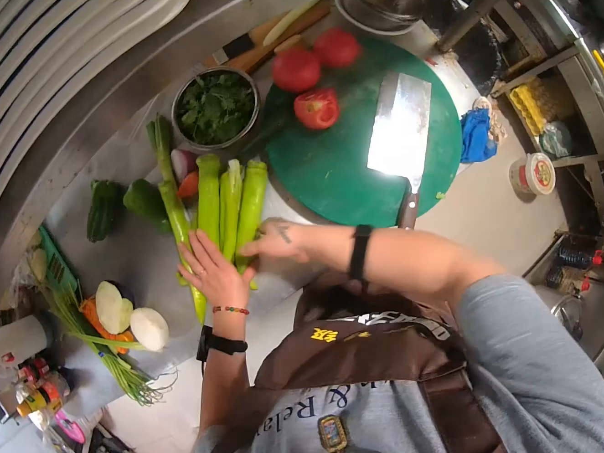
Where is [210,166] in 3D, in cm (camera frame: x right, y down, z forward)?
(-16.0, -10.4, 46.2)

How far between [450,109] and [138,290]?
2.707 feet

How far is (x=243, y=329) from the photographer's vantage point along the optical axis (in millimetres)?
458

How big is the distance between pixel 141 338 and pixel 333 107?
0.637m

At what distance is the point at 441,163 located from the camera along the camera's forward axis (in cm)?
51.4

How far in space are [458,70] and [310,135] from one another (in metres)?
0.450

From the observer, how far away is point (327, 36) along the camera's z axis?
18.61 inches

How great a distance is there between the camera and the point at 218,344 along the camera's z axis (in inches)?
16.69

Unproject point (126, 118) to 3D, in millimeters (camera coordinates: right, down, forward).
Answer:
(-407, -248, 519)

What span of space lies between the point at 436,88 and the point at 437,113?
0.063m

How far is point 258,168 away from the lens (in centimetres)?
52.4

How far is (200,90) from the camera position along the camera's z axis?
0.487m

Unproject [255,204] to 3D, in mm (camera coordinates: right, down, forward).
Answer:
(-85, -41, 506)

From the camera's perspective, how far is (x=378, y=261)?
0.320 meters

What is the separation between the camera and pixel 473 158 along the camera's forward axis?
55.2cm

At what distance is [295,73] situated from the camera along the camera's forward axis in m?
0.471
